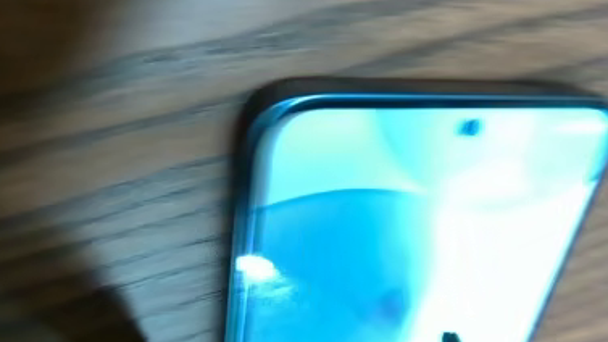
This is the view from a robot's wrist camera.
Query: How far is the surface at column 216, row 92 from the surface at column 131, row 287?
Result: That's roughly 3.6 cm.
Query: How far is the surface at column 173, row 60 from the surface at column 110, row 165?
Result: That's roughly 1.8 cm.
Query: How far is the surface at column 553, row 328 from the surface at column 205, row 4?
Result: That's roughly 13.1 cm.
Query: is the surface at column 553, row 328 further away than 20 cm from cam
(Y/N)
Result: N
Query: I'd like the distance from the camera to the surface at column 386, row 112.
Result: About 8.1 cm.
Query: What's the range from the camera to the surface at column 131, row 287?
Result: Maybe 8.7 cm.
